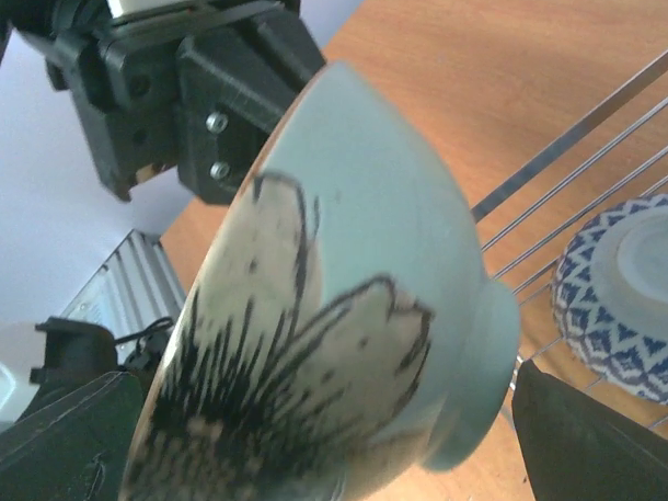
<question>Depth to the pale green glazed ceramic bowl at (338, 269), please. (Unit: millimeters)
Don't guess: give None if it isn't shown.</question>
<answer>67 millimeters</answer>
